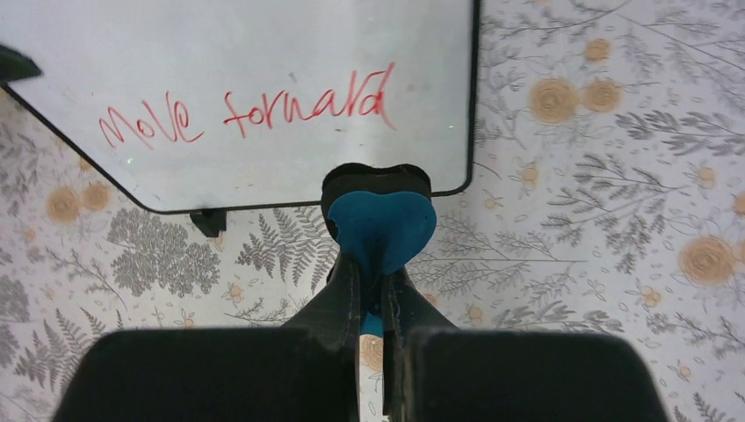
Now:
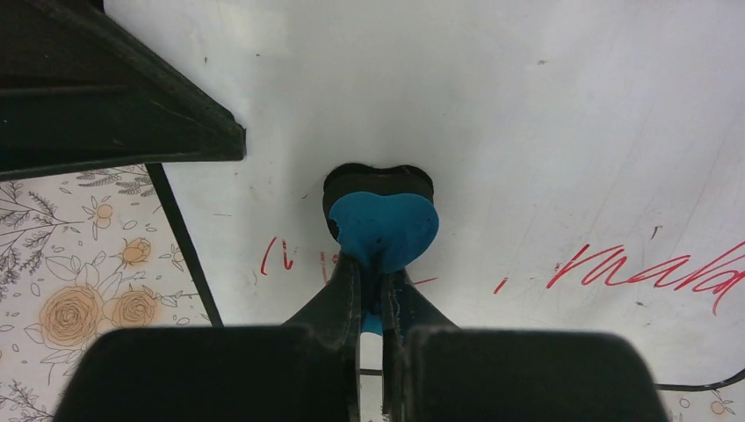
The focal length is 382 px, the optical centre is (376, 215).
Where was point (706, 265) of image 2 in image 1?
[349, 95]
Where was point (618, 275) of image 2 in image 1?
[301, 112]
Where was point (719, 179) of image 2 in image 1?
[292, 37]
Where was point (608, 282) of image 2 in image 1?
[298, 118]
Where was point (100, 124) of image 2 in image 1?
out of view
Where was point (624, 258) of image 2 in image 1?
[293, 100]
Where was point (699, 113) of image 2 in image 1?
out of view
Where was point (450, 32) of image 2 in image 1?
out of view
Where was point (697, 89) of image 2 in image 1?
out of view
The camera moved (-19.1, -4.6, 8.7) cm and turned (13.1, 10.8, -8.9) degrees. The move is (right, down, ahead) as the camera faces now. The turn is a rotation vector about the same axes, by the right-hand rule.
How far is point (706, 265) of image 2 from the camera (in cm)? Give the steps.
In image 1: (349, 95)
Lens distortion: small
With the camera's turn undone = (349, 95) rotated by (-13.1, -10.8, 8.9) degrees = (290, 176)
Parallax in x = 290 − 706 = -416 px
Pixels from centre = 290 − 376 = -86 px
Depth = (focal length × move right − pixels from centre × move ahead) / parallax = (382 × (-19.1) − (-86) × 8.7) / (-416) = (-7296.2 − (-748.2)) / (-416) = -6548 / (-416) = 15.7 cm
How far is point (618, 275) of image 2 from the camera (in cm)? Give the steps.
In image 1: (301, 112)
Lens distortion: small
With the camera's turn undone = (301, 112) rotated by (-13.1, -10.8, 8.9) degrees = (238, 183)
Parallax in x = 238 − 618 = -380 px
Pixels from centre = 238 − 376 = -138 px
Depth = (focal length × move right − pixels from centre × move ahead) / parallax = (382 × (-19.1) − (-138) × 8.7) / (-380) = (-7296.2 − (-1200.6)) / (-380) = -6095.6 / (-380) = 16.0 cm
